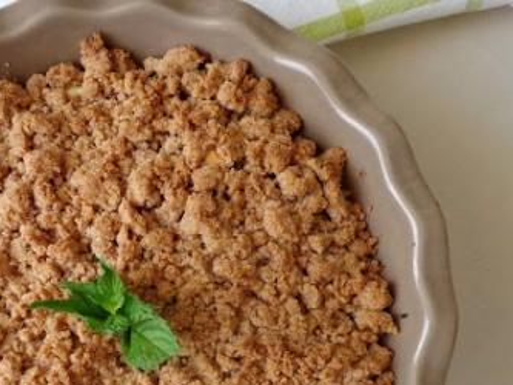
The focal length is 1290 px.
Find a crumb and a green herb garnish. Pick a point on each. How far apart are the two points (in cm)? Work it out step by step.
Crumb: pixel (181, 253), depth ≈ 56.2 cm
Green herb garnish: pixel (117, 318), depth ≈ 53.5 cm
Gap across the image ≈ 3.9 cm
Depth gap = 56.2 − 53.5 = 2.7 cm
Distance = √(gap across the image² + depth gap²) = √(3.9² + 2.7²) = 4.7 cm
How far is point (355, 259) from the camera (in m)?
0.569
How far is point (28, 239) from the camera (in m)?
0.563
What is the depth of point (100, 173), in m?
0.567
